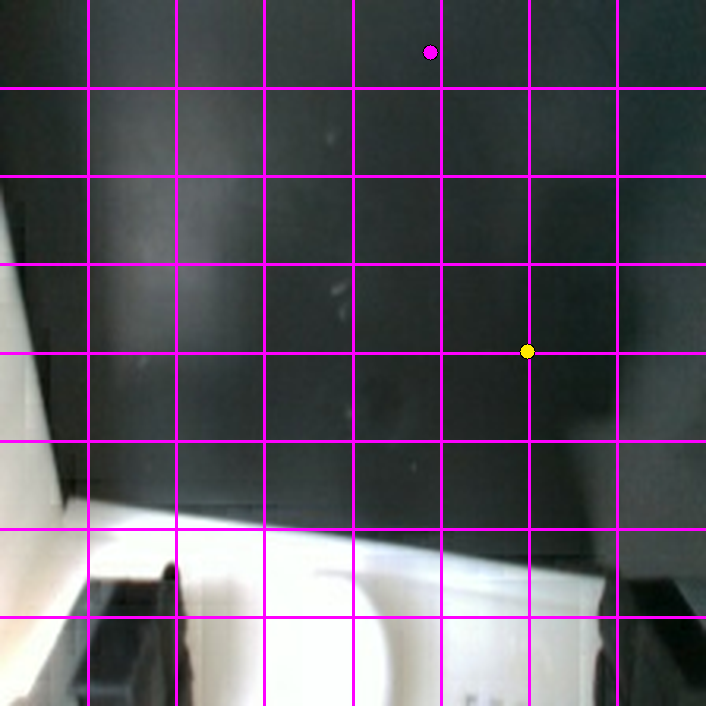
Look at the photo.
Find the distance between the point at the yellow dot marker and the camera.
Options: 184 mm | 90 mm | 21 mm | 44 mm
90 mm
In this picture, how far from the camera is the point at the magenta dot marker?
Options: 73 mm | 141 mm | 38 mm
73 mm
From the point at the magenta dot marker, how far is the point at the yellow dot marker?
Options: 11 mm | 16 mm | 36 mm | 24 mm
36 mm
